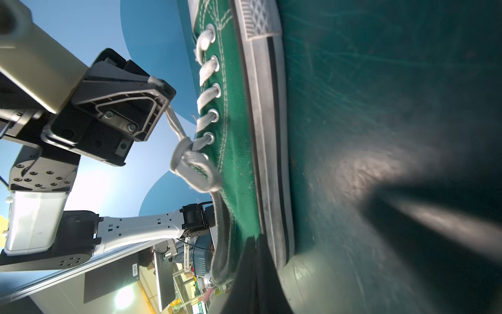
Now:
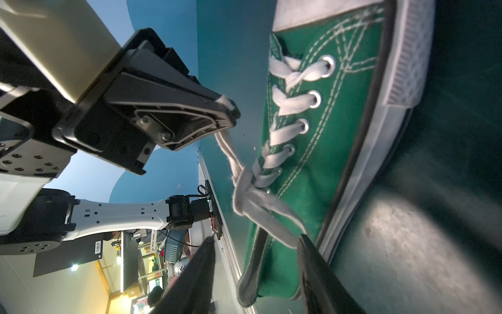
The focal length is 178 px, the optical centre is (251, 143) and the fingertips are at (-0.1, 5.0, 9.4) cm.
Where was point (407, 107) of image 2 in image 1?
[266, 36]
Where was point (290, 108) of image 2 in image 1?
[203, 76]
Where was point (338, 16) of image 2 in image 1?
out of view
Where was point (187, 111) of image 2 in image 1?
[131, 96]
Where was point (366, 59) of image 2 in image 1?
[225, 13]
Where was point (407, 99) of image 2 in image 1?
[261, 28]
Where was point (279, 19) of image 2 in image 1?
[189, 15]
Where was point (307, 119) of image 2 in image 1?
[218, 82]
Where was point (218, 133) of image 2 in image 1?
[166, 114]
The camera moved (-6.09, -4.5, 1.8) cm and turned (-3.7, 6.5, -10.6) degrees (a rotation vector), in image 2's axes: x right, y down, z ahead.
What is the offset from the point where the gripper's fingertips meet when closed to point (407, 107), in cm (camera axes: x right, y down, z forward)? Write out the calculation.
In image 1: (266, 36)
Lens distortion: small
Corrected for the turn = (266, 36) rotated by (3.7, -6.5, 10.6) degrees = (267, 24)
Parallax in x = 267 - 407 = -140 px
Pixels from centre = 267 - 251 = 16 px
Depth = (focal length * move right - pixels from centre * move ahead) / parallax = (178 * (-6.09) - 16 * 1.8) / (-140) = (-1084.02 - 28.8) / (-140) = -1112.82 / (-140) = 7.9 cm
Right of the camera = (x - centre x) * depth / focal length = (407 - 251) * 7.9 / 178 = 6.9 cm
Down from the camera = (y - centre y) * depth / focal length = (107 - 143) * 7.9 / 178 = -1.6 cm
Offset = (right, down, depth) - fingertips = (6.9, -1.6, 7.9) - (-0.1, 5.0, 9.4) = (7.0, -6.6, -1.5) cm
Would the fingertips close on that exact spot? no
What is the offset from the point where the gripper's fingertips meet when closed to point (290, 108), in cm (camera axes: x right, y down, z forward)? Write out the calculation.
In image 1: (203, 76)
Lens distortion: small
Corrected for the turn = (203, 76) rotated by (3.7, -6.5, 10.6) degrees = (194, 50)
Parallax in x = 194 - 290 = -96 px
Pixels from centre = 194 - 251 = -57 px
Depth = (focal length * move right - pixels from centre * move ahead) / parallax = (178 * (-6.09) - (-57) * 1.8) / (-96) = (-1084.02 - (-102.6)) / (-96) = -981.42 / (-96) = 10.2 cm
Right of the camera: about 2.2 cm
Down from the camera: about -1.8 cm
Offset = (right, down, depth) - fingertips = (2.2, -1.8, 10.2) - (-0.1, 5.0, 9.4) = (2.3, -6.8, 0.8) cm
Would the fingertips close on that exact spot? no
